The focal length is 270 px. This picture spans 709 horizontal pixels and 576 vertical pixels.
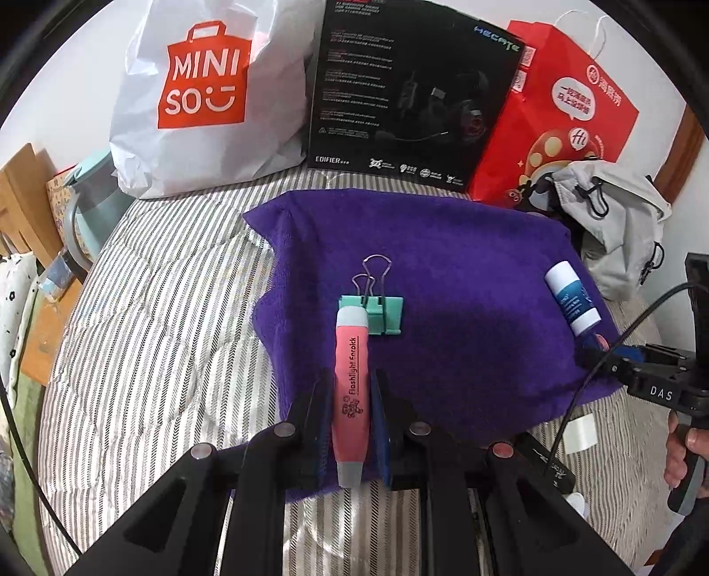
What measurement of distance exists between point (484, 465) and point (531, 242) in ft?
0.999

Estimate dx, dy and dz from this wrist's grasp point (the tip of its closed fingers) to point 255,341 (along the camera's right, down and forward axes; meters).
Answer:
(-0.065, -0.012, 0.048)

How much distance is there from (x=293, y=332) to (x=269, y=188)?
0.197 m

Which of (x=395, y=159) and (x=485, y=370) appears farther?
(x=395, y=159)

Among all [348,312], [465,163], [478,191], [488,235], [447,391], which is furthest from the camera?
[478,191]

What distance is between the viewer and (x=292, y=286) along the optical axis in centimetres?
16.6

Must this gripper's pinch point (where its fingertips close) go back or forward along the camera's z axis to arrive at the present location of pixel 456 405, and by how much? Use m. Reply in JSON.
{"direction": "forward", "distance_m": 0.035}

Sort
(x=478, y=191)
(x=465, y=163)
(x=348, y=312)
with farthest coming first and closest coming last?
(x=478, y=191) > (x=465, y=163) > (x=348, y=312)

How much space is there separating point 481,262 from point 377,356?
0.496 feet

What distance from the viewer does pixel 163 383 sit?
15.0 centimetres

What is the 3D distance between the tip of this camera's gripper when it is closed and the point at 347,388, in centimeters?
2.1

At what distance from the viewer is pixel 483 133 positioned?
244 millimetres

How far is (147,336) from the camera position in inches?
6.54

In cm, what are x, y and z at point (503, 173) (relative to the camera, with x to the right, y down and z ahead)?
(19.2, -16.9, 27.2)

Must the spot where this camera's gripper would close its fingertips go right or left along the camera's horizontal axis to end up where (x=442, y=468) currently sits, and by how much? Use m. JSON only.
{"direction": "right", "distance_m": 0.024}

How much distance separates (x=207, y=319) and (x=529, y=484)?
0.675ft

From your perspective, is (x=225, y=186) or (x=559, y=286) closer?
(x=559, y=286)

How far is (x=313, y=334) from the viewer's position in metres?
0.170

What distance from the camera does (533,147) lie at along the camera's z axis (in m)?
0.227

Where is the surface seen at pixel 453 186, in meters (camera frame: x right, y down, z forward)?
(0.135, -0.159, 0.314)

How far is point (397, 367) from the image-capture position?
0.175 meters

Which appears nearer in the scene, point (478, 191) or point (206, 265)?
point (206, 265)

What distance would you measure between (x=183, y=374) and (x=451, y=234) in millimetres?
263

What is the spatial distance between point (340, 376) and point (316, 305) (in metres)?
0.084

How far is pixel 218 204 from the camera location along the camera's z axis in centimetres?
25.1

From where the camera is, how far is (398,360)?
0.585 ft

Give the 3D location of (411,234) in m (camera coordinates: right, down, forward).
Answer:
(0.057, -0.068, 0.242)
